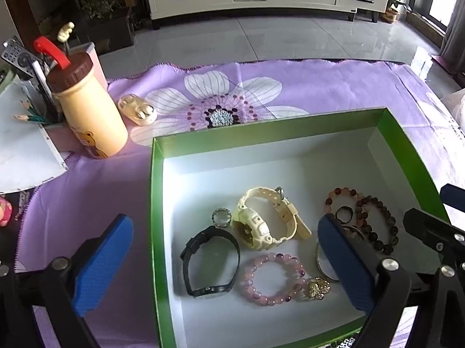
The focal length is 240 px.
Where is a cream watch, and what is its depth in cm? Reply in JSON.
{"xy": [253, 230], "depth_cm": 19.5}
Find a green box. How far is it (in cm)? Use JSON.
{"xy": [202, 171], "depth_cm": 27.6}
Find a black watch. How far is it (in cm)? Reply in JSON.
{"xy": [208, 233], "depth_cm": 21.7}
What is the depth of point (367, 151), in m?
0.282
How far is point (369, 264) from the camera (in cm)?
6.6
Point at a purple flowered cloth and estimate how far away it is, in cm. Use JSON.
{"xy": [72, 209], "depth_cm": 25.1}
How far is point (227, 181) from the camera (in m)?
0.269
